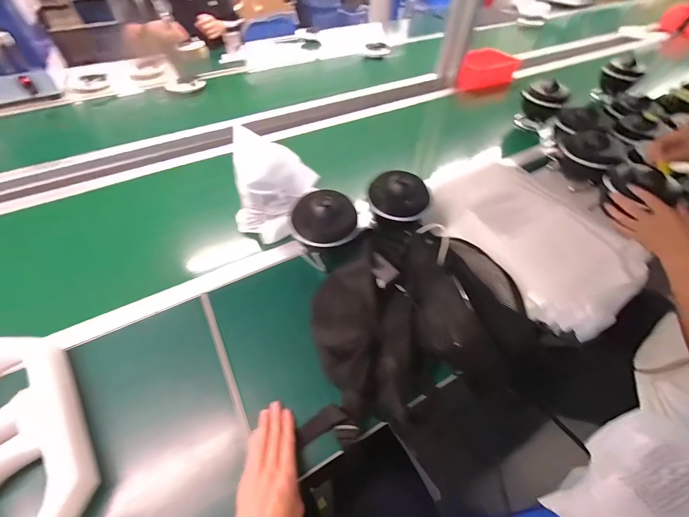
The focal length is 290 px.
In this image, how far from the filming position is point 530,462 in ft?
2.74

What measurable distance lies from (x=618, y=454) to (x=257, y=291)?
667mm

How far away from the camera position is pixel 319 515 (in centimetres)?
57.6

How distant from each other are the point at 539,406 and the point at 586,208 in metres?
0.54

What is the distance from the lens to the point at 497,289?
55.4 centimetres

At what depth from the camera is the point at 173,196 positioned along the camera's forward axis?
5.787 ft

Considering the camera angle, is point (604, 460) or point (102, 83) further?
point (102, 83)

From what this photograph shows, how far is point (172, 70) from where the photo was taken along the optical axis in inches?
47.32

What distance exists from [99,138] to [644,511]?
5.927 feet

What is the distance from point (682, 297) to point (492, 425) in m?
0.57

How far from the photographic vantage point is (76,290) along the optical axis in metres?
1.29

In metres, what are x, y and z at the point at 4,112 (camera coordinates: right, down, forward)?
(-1.109, -0.476, 0.958)

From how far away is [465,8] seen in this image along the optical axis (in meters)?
0.94

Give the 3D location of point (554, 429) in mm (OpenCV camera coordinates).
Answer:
(585, 477, 819)

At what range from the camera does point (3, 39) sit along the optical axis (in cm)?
83.5

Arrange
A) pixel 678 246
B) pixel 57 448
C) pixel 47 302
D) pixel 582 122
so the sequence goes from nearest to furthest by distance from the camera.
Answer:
1. pixel 57 448
2. pixel 678 246
3. pixel 582 122
4. pixel 47 302

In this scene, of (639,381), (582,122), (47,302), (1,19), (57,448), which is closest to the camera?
(57,448)

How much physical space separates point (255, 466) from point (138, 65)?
142.9 centimetres

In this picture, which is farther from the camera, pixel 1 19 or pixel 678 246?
pixel 1 19

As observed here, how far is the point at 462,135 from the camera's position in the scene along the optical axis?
117.2 cm

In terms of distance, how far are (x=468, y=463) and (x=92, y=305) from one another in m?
1.66

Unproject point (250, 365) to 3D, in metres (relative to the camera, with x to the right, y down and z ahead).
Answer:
(-0.224, 0.255, 0.700)
